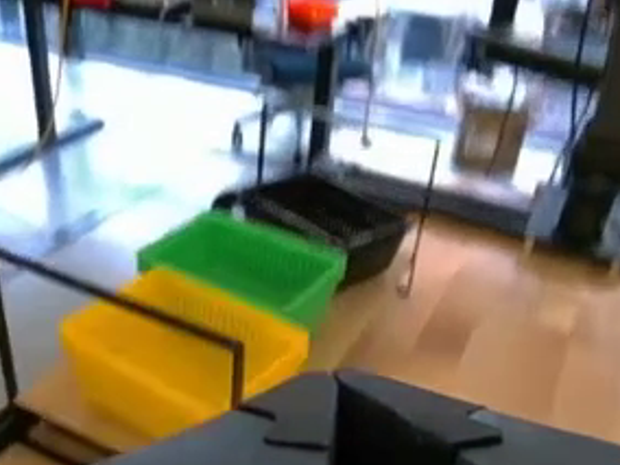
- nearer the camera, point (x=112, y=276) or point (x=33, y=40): point (x=112, y=276)
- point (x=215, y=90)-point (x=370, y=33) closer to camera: point (x=370, y=33)
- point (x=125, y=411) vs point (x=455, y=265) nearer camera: point (x=125, y=411)
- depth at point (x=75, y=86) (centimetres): 383
